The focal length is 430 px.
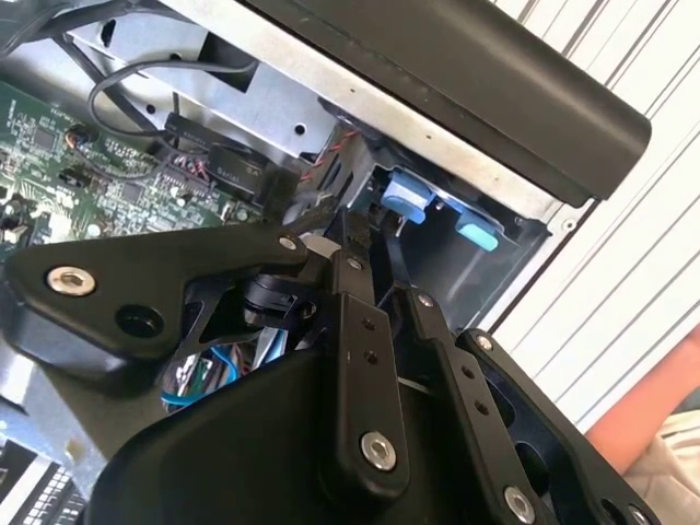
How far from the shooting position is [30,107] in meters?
0.26

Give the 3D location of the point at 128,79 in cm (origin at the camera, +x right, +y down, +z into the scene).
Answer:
(-13.8, -11.5, 26.9)

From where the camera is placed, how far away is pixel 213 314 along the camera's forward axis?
10.2 centimetres

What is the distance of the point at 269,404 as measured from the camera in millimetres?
72

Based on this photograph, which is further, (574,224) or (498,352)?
(574,224)

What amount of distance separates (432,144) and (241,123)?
0.10 meters

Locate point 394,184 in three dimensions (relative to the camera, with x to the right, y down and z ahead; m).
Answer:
(0.016, -0.028, 0.154)

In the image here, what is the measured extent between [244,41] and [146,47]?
0.286ft

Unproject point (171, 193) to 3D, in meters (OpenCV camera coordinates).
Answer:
(-0.120, -0.046, 0.290)

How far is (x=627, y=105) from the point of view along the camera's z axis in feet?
0.47

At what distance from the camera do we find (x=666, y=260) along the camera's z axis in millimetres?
359

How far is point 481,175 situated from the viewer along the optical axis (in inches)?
5.63

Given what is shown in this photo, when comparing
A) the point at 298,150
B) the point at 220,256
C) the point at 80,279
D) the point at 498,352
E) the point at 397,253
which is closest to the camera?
the point at 80,279

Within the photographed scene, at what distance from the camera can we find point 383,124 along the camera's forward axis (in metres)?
0.13

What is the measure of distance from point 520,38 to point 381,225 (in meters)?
0.07

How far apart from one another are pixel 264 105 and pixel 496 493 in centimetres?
17.9

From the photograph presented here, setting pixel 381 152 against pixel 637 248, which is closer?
pixel 381 152

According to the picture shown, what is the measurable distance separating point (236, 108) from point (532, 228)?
137 millimetres

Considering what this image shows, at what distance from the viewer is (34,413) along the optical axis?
0.218 ft

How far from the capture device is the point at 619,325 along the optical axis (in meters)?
0.39

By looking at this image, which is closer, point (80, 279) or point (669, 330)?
point (80, 279)

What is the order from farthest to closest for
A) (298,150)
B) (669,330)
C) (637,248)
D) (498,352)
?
(669,330), (637,248), (298,150), (498,352)
